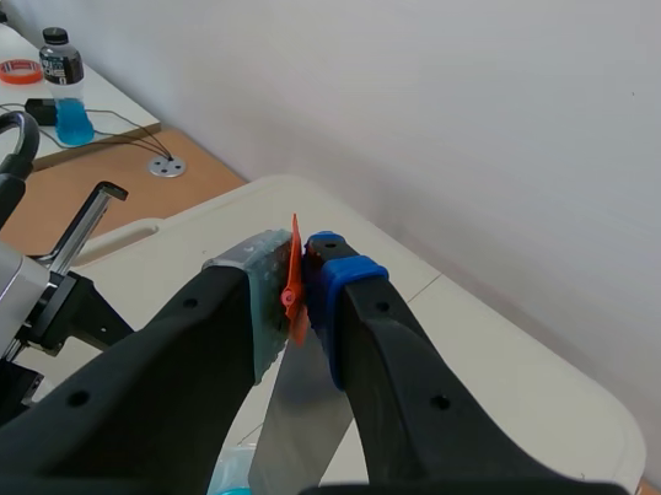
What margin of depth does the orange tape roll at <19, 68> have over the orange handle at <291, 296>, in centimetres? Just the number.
101.0

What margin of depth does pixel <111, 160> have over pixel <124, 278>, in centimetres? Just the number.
48.0

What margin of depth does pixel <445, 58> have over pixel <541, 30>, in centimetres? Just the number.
8.9

